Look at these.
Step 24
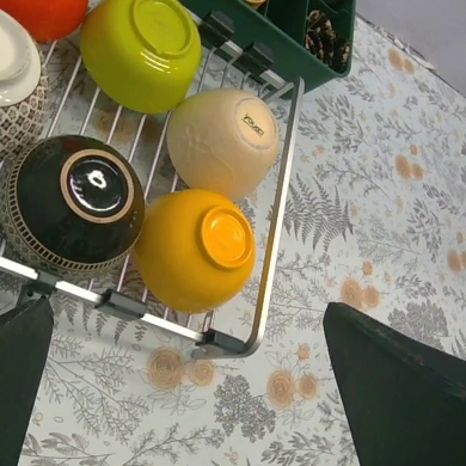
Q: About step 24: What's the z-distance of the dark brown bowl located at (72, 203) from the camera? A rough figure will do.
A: 31 cm
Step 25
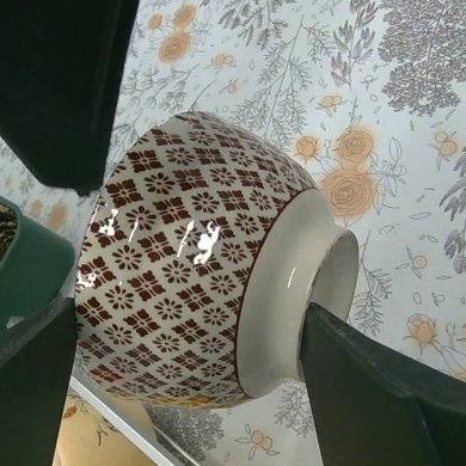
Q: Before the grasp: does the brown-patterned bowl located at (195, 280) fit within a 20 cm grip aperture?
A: Yes
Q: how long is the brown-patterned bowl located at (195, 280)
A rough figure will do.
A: 9 cm
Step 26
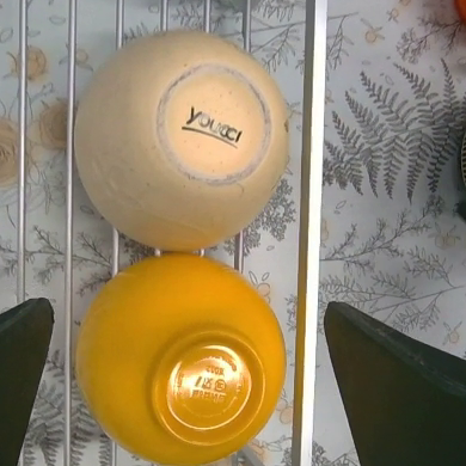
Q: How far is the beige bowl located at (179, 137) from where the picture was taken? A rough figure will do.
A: 19 cm
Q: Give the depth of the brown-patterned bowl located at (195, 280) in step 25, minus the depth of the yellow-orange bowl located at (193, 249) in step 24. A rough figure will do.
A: -24 cm
